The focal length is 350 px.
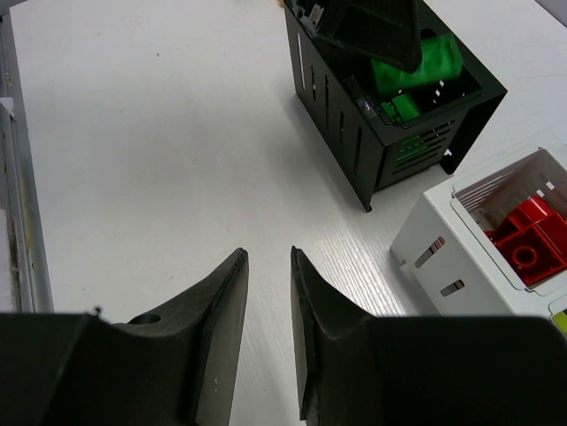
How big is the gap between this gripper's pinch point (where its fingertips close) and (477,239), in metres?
0.149

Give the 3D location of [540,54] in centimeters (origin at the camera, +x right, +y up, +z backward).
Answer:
(31.8, 20.2, -42.4)

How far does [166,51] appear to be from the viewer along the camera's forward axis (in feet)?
1.662

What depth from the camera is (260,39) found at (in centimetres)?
49.2

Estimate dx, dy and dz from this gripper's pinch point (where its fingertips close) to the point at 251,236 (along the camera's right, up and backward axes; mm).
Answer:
(-30, -3, -232)

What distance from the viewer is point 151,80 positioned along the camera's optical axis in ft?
1.604

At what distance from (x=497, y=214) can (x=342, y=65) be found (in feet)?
0.643

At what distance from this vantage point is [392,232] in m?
0.365

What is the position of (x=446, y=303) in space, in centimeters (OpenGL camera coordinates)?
(13.6, -7.1, -28.8)

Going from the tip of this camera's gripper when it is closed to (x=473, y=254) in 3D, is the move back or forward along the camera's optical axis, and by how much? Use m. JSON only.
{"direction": "forward", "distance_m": 0.069}

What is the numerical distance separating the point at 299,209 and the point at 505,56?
0.327m

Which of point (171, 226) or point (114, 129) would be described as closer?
point (171, 226)

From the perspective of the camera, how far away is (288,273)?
36.2 centimetres

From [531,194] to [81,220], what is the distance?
0.463 meters

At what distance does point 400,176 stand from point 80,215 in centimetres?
37.6

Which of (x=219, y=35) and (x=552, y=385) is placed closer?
(x=552, y=385)

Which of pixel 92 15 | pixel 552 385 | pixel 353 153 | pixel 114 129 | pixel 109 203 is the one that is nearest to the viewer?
pixel 552 385

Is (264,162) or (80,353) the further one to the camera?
(264,162)

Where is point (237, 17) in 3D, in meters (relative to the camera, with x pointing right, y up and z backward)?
(-0.069, 0.300, -0.515)

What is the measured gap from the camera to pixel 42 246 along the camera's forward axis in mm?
412

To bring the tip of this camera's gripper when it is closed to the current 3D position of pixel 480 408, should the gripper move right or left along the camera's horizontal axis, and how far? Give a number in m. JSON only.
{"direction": "right", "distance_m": 0.023}

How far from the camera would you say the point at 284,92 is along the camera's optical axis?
0.451m

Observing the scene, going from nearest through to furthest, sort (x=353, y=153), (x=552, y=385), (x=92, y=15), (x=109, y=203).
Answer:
1. (x=552, y=385)
2. (x=353, y=153)
3. (x=109, y=203)
4. (x=92, y=15)

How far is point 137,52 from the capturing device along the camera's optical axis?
0.513 meters

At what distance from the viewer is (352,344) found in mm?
43

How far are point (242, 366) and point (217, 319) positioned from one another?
275mm

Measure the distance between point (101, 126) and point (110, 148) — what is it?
0.043 meters
